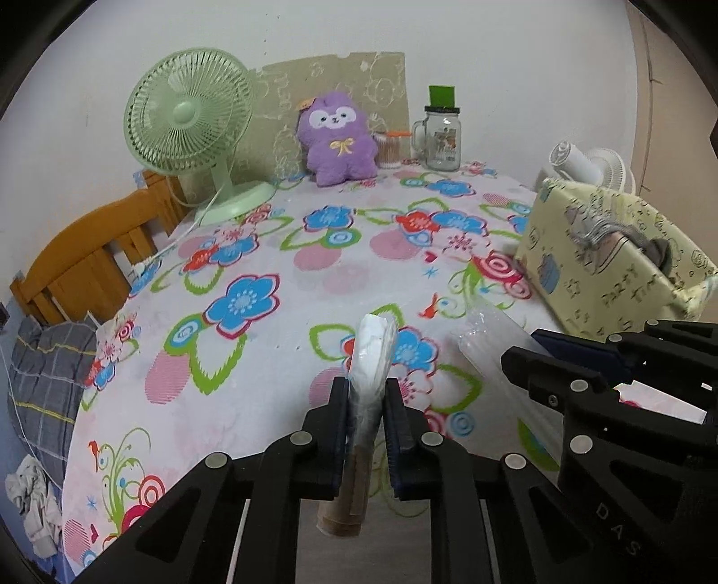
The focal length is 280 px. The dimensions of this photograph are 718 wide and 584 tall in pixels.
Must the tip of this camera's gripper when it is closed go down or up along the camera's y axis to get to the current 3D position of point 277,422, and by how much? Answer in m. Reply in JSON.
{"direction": "down", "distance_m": 0.036}

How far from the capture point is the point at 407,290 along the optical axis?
0.243 m

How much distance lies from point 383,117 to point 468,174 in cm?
23.9

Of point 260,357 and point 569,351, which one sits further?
point 260,357

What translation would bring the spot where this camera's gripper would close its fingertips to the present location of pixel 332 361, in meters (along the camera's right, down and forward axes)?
(-0.021, -0.001, 0.066)

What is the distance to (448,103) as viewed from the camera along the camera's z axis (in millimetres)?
403

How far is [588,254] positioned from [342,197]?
0.371 meters

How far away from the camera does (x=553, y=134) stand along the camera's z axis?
1.880ft

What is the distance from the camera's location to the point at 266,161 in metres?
0.537

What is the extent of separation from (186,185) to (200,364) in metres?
0.545

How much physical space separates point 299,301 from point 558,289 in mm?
228

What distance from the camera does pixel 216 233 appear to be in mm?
393

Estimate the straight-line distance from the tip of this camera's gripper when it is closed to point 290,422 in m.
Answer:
0.067

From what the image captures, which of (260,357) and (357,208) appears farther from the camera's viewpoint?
(357,208)

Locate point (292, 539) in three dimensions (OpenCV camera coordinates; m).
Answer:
(-0.016, 0.053, 0.047)

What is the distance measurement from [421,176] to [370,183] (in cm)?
10.1

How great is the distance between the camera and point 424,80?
0.463 meters

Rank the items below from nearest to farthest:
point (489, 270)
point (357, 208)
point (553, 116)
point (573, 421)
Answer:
point (573, 421) → point (489, 270) → point (357, 208) → point (553, 116)

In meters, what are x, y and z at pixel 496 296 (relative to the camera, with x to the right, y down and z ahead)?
(0.120, -0.016, 0.226)

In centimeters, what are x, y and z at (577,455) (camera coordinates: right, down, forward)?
(5.7, 3.8, 5.0)

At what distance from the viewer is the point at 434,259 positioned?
0.272 meters

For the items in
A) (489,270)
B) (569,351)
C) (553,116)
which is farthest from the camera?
(553,116)

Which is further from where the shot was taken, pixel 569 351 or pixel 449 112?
pixel 449 112

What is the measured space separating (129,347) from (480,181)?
2.003 ft

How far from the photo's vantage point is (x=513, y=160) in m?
0.634

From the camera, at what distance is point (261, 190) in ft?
1.533

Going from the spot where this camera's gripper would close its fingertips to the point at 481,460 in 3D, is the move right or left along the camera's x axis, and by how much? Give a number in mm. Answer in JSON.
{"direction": "right", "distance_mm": 37}
